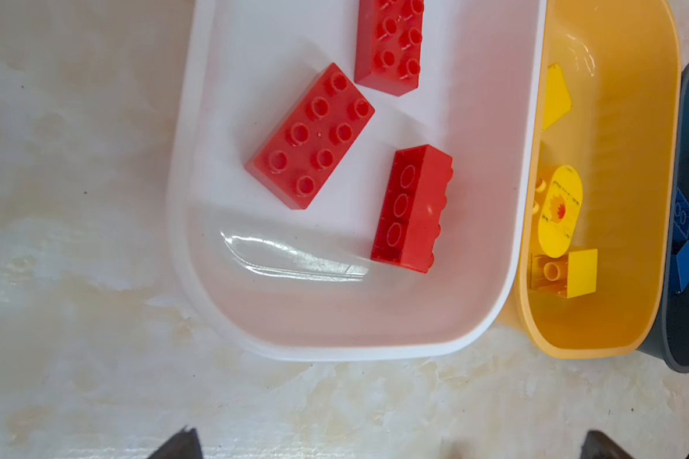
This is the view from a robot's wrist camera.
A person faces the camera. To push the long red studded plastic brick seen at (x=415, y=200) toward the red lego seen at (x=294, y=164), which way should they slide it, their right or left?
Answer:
right
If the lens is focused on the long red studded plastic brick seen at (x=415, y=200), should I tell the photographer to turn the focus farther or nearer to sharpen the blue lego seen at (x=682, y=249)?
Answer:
farther
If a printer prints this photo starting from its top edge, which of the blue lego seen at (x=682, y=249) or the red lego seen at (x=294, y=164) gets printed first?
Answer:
the red lego
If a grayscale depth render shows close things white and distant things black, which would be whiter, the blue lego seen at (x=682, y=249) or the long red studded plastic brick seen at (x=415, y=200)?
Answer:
the long red studded plastic brick
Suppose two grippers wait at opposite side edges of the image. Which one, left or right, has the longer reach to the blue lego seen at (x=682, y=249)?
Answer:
left
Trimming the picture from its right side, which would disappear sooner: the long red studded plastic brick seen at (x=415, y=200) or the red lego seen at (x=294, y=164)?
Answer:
the long red studded plastic brick
